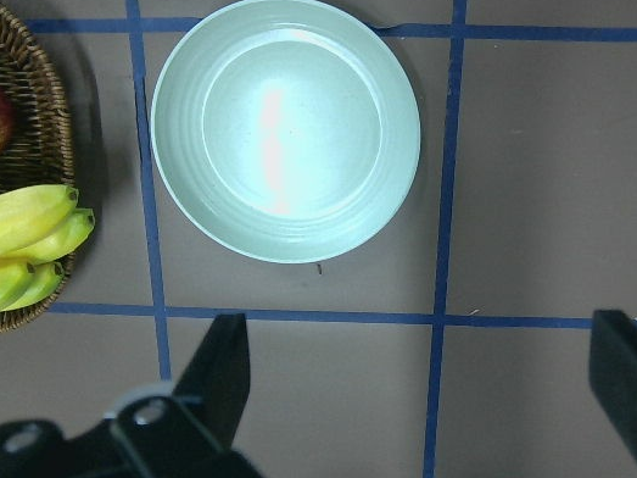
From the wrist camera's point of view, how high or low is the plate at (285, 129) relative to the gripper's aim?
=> 2.3 cm up
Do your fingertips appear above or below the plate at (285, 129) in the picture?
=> Below
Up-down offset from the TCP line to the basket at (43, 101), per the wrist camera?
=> 4.5 cm up
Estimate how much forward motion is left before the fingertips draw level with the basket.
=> 27.3 cm
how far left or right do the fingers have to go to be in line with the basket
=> 26.7 cm to the left
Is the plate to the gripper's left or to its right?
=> Left
